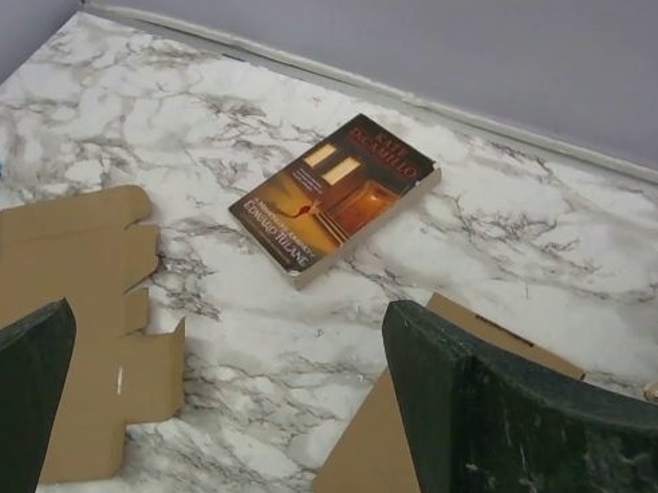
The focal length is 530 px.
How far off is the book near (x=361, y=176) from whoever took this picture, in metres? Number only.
0.573
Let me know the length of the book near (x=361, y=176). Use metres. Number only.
0.195
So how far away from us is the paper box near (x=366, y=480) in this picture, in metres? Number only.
0.413
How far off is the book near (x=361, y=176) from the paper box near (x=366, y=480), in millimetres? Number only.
306
